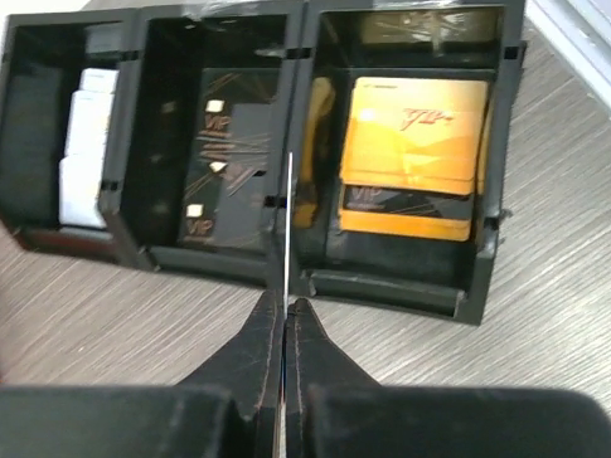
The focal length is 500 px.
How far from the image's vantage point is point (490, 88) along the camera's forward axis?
0.320 meters

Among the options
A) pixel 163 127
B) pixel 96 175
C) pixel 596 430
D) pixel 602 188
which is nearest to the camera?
pixel 596 430

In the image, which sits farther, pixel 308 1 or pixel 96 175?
pixel 96 175

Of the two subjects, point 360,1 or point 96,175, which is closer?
point 360,1

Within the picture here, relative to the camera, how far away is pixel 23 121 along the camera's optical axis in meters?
0.384

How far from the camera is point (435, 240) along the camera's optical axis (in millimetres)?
331

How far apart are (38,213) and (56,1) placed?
0.221m

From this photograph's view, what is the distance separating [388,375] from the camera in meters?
0.331

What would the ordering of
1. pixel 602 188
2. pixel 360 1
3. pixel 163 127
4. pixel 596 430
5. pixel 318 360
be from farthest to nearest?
pixel 163 127 → pixel 602 188 → pixel 360 1 → pixel 318 360 → pixel 596 430

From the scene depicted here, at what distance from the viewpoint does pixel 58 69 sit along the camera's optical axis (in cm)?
41.0

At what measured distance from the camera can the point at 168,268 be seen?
0.350m

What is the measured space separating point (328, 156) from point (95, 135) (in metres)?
0.203

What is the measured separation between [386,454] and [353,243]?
1.042ft

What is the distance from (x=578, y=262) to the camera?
306 millimetres

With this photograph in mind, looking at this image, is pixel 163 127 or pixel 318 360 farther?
pixel 163 127

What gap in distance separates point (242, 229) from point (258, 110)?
9.1 cm

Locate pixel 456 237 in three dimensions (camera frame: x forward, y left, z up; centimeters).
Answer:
(31.9, -9.7, -0.5)

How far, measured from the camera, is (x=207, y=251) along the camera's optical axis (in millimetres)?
361

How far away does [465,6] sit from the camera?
0.265 metres

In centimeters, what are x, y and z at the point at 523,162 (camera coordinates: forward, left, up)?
(32.5, -14.2, 4.3)

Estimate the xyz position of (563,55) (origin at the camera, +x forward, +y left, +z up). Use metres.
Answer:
(0.326, -0.167, 0.112)

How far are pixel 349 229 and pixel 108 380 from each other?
0.770 ft

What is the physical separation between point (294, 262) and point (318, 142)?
77 millimetres
